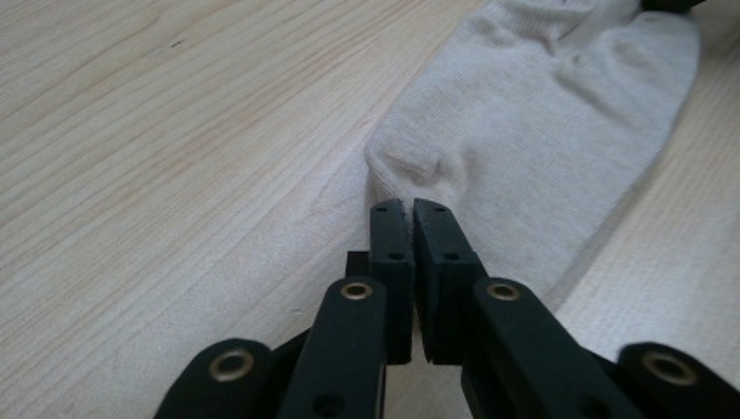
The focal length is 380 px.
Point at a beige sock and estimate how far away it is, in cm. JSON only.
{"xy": [522, 135], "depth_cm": 13.5}
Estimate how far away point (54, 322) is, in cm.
11.7
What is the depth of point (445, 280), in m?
0.076
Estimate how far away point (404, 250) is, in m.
0.082
